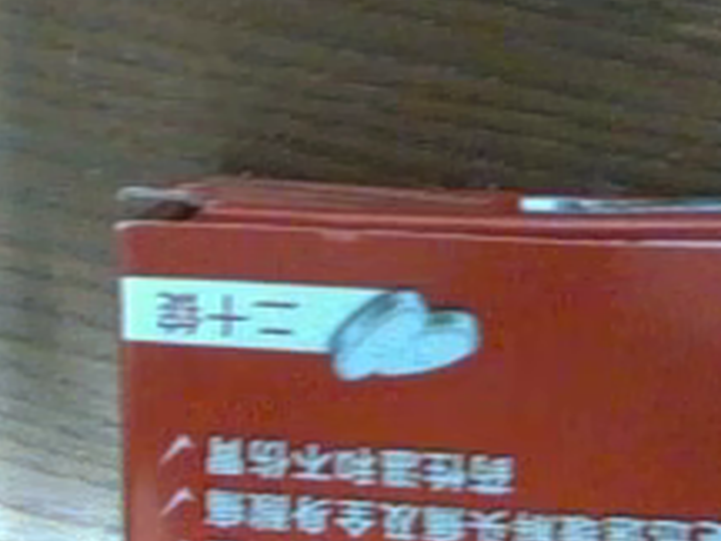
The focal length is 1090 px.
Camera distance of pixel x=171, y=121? About 122 mm from the camera.
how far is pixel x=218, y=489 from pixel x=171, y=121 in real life It comes to 45 mm.
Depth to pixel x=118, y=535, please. I'd say 133 mm.
